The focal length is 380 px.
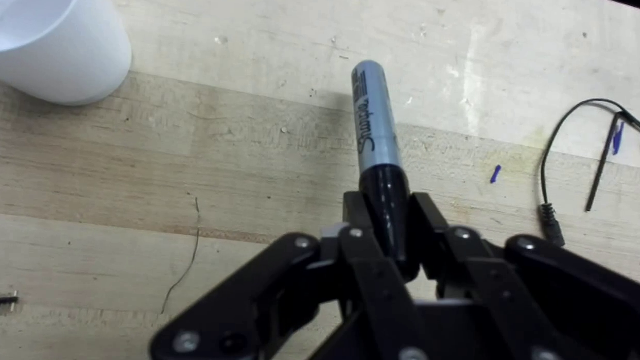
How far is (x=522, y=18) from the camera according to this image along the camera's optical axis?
0.954 feet

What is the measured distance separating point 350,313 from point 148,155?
0.173m

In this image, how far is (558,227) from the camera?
0.271 m

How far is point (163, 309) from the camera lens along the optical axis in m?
0.218

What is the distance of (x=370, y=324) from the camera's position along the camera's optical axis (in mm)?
79

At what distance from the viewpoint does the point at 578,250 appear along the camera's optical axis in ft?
0.926

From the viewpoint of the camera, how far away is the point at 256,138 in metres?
0.239

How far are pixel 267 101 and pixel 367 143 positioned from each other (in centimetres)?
8.9

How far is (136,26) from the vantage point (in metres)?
0.230

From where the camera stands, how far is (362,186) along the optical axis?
6.70 inches

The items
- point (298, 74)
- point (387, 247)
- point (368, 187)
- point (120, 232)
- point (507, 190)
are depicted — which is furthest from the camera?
point (507, 190)

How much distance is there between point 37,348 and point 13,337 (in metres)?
0.014

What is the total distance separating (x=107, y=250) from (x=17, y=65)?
107 mm

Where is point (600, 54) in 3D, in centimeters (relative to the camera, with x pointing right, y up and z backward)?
(22.5, 10.1, -30.3)

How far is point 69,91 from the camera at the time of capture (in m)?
0.193

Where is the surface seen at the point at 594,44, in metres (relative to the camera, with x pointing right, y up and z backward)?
(0.221, 0.109, -0.303)

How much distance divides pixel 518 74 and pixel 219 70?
219 millimetres

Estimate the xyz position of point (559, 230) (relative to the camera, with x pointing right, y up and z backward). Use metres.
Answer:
(0.172, -0.037, -0.271)

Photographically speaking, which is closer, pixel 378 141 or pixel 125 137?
pixel 378 141

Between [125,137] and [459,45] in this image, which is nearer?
[125,137]

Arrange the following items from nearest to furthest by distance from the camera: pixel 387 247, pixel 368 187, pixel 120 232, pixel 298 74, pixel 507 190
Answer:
pixel 387 247
pixel 368 187
pixel 120 232
pixel 298 74
pixel 507 190

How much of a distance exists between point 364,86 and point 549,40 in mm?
185

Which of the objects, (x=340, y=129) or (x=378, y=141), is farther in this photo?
(x=340, y=129)
